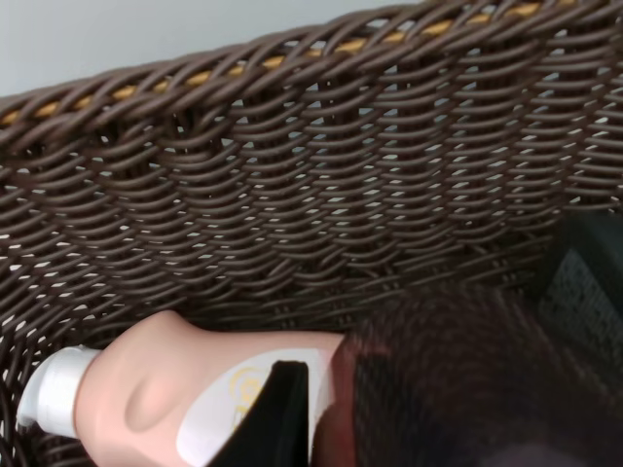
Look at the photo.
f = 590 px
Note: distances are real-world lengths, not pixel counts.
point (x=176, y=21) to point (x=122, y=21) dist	2.9 cm
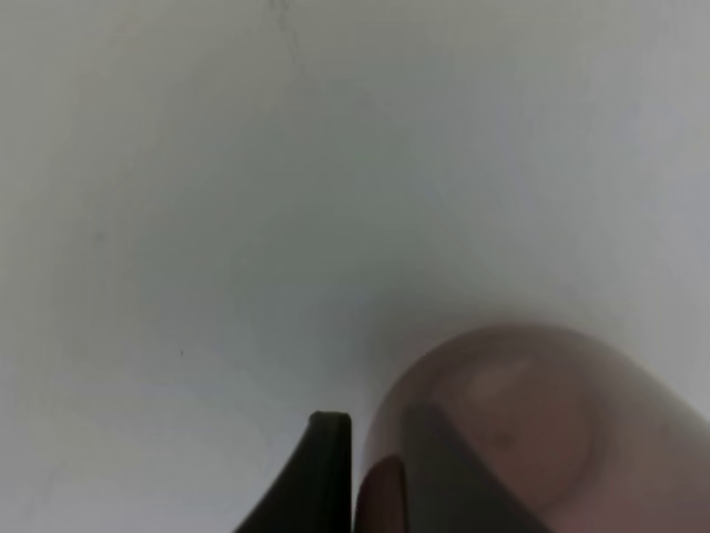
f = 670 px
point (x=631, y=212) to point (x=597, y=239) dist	0.8 cm
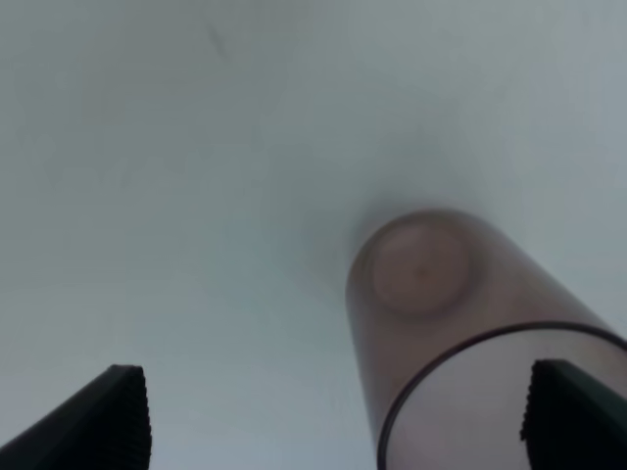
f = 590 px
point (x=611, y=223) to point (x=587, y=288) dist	2.5 cm
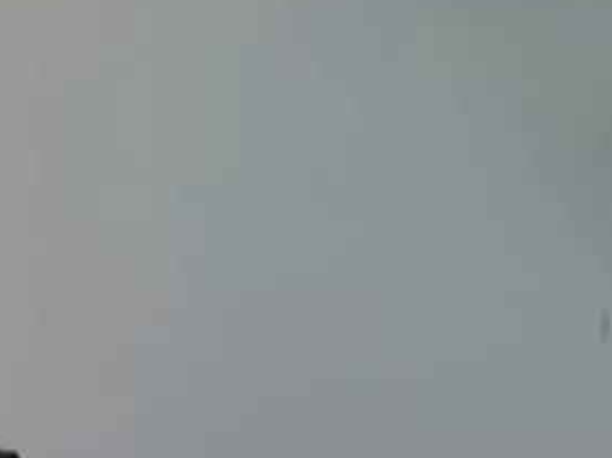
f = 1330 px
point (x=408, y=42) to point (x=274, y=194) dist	8.7 cm
